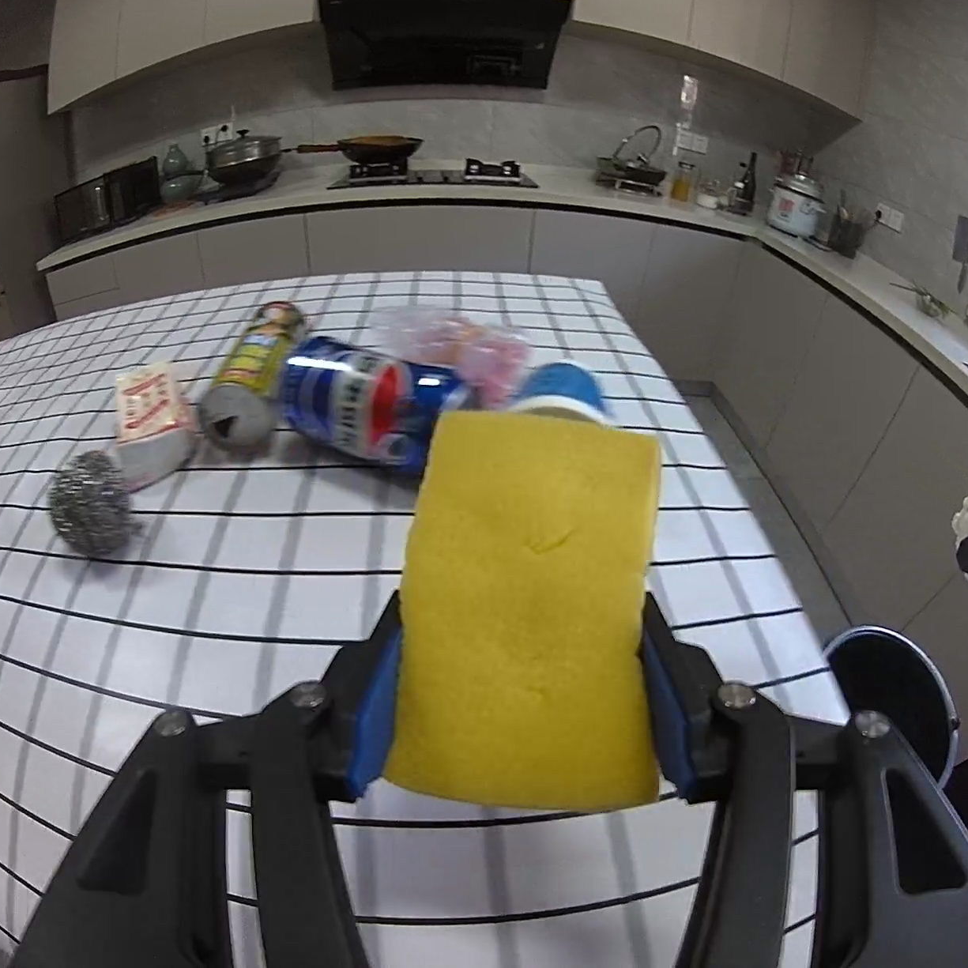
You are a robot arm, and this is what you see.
Can I get the width of the yellow sponge located at (533, 612) in centimeters? 5.1 cm.
camera to the yellow sponge located at (533, 612) distance pls
(in centimeters) 9.7 cm.
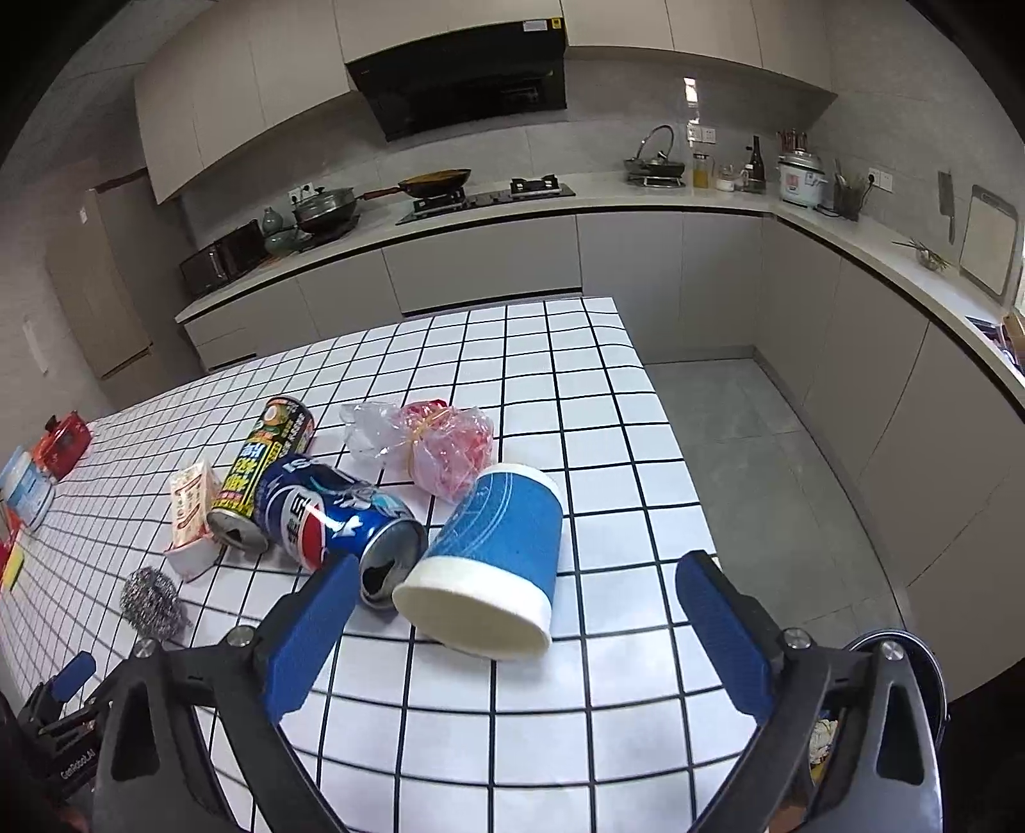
Can I get the width of the blue paper cup located at (491, 564) in centimeters? 6.0 cm.
camera to the blue paper cup located at (491, 564) distance pls
(in centimeters) 15.6 cm.
